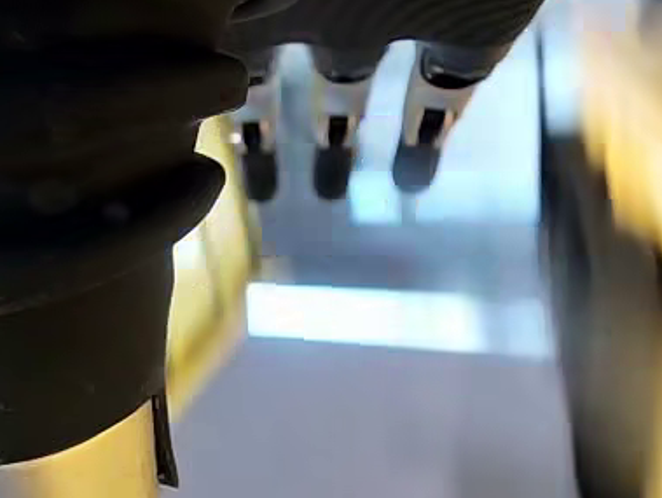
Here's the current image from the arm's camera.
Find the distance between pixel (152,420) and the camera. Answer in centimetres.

Roughly 7.9 cm.

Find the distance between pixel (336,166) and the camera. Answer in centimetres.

Roughly 17.4 cm.

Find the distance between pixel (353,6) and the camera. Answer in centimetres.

Roughly 9.2 cm.

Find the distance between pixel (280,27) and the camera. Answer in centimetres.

Roughly 9.9 cm.

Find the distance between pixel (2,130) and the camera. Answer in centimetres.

Roughly 4.5 cm.

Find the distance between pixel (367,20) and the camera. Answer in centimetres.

Roughly 9.6 cm.

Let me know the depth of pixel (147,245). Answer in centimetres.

Roughly 6.0 cm.

